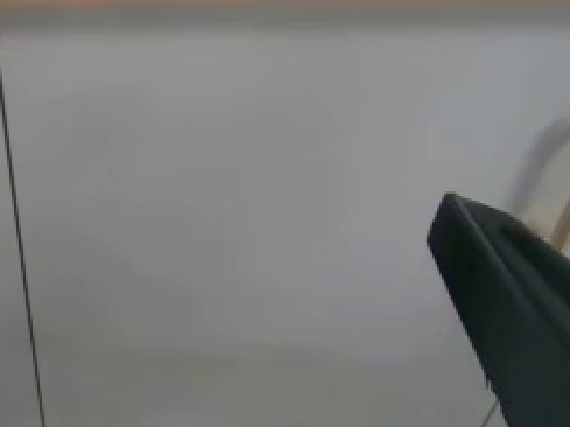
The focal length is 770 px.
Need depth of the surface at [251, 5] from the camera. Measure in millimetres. ~395 millimetres.
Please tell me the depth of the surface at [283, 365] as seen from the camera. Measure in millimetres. ~612 millimetres.
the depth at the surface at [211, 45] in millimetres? ~405 millimetres.
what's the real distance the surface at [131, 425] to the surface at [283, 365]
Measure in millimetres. ~154 millimetres.
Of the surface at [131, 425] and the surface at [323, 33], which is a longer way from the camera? The surface at [131, 425].
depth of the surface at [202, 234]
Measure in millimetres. ~496 millimetres.
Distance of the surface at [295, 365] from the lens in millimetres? ~615 millimetres.
